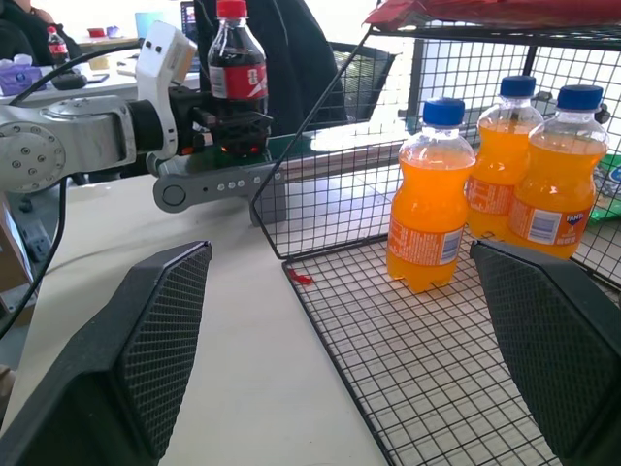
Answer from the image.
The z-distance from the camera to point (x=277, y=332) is 31.0 cm.
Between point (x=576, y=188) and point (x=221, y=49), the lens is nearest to point (x=576, y=188).
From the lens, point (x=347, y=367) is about 27.7 cm away.
